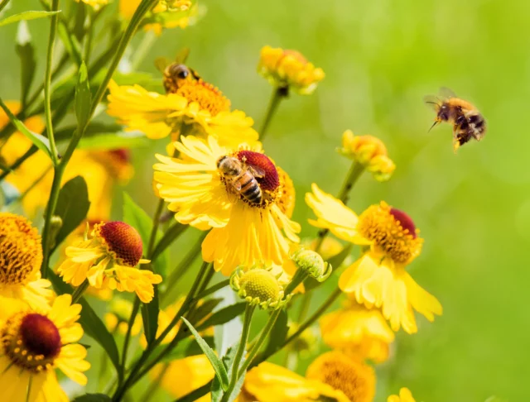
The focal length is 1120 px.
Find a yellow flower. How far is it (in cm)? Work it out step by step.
Position in the image: (180, 112)
Endpoints: (108, 101), (251, 124)
Size in pixels = √((251 − 108)² + (124 − 101)²) = 145 px
Actual size ≈ 3.5 cm
Distance = focal length × actual size / size in pixels = 1120 × 3.5 / 145 = 27.0 cm
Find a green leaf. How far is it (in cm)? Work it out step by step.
Position in the image: (89, 321)
Endpoints: (50, 270), (119, 369)
Size in pixels = √((119 − 50)² + (369 − 270)²) = 121 px
Actual size ≈ 2.8 cm
Distance = focal length × actual size / size in pixels = 1120 × 2.8 / 121 = 25.9 cm
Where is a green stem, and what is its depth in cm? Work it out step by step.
Position in the image: (272, 108)
Endpoints: (260, 139), (281, 87)
Size in pixels = √((281 − 260)² + (139 − 87)²) = 56 px
Actual size ≈ 1.5 cm
Distance = focal length × actual size / size in pixels = 1120 × 1.5 / 56 = 30.0 cm
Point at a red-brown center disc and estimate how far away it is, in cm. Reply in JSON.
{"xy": [40, 335], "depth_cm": 22.9}
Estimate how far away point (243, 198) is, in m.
0.26
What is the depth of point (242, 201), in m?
0.26
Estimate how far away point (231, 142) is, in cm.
27.6
